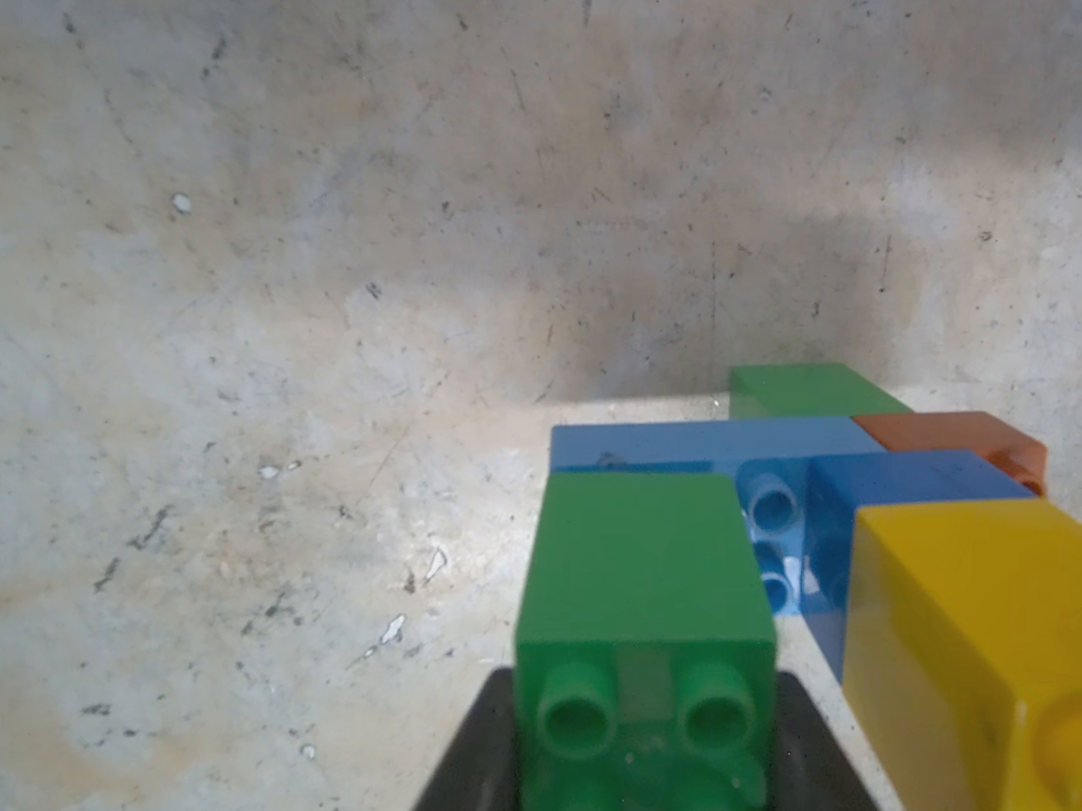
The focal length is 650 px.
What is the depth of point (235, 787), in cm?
18.1
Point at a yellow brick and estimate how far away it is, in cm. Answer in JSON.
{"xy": [1033, 655], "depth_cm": 6.4}
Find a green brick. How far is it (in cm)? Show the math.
Location: (643, 622)
Edge pixels: (516, 668), (774, 668)
Size in the image = 774 - 516 = 258 px
Real size ~ 2.7 cm
Distance = focal length * real size / size in the image = 650 * 2.7 / 258 = 6.8 cm
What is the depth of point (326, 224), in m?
0.154
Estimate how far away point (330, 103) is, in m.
0.149
